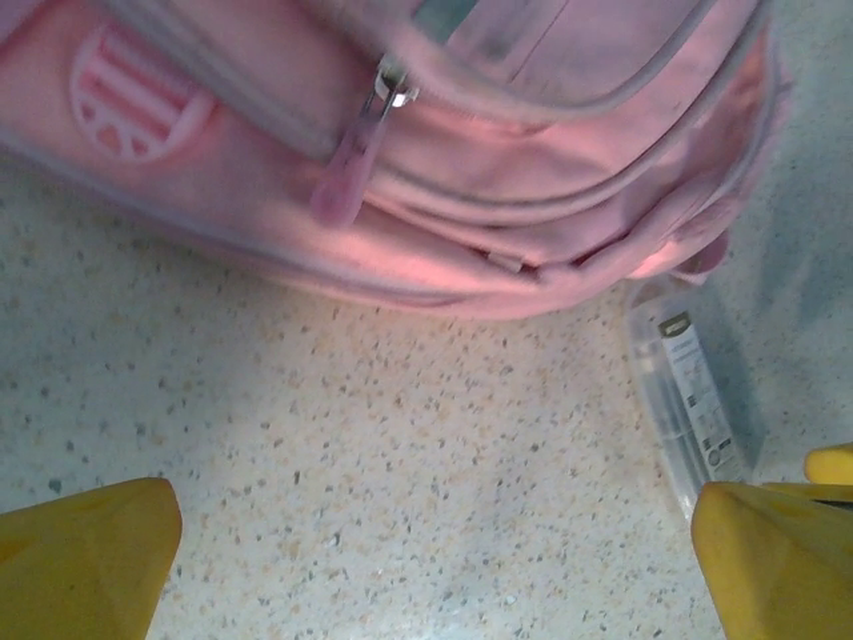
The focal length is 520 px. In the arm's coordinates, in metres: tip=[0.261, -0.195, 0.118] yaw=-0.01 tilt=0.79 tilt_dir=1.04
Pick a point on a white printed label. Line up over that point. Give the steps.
White printed label: pixel (688, 387)
Where the gripper would land: (302, 463)
Gap right in the image ≈ 0.179 m
Gap up in the image ≈ 0.032 m
Image right, in the arm's axes = (cos(yaw), sin(yaw)) = (cos(-0.01), sin(-0.01)) = (1.000, -0.010)
Image up, in the arm's axes = (-sin(yaw), cos(yaw)) = (0.010, 1.000)
Move = gap right * image right + gap up * image up = 0.179 * (1.000, -0.010) + 0.032 * (0.010, 1.000) = (0.179, 0.030) m
New position = tip + move = (0.261, -0.195) + (0.179, 0.030) = (0.440, -0.165) m
Length of the move = sqrt(0.179^2 + 0.030^2) = 0.181 m
Already lined up (within 0.02 m)? 0.181 >= 0.02, so no
